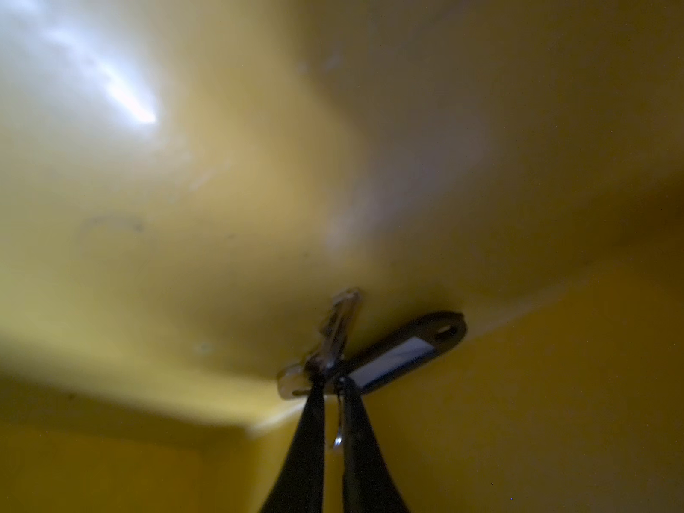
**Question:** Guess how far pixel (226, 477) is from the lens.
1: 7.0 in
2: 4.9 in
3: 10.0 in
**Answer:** 2

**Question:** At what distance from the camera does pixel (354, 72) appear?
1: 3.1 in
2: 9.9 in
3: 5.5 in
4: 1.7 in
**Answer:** 4

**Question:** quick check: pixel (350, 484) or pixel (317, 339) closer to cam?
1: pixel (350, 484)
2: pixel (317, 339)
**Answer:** 1

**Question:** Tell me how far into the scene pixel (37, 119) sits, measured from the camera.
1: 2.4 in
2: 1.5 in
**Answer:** 2

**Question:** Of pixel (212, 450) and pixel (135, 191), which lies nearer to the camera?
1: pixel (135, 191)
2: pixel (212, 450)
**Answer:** 1

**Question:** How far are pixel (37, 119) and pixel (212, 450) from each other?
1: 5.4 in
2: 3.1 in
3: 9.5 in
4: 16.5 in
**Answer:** 1

